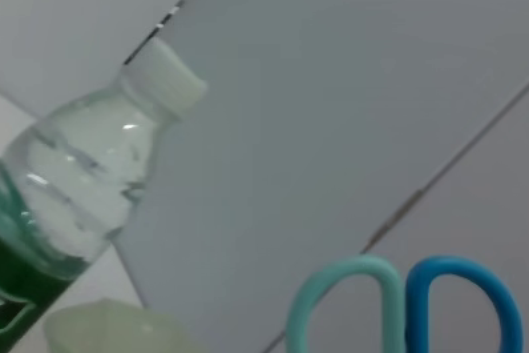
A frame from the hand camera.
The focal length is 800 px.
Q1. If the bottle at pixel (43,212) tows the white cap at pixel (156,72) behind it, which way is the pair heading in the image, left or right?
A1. left

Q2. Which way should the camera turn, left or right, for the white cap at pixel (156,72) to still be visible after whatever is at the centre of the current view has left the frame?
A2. left

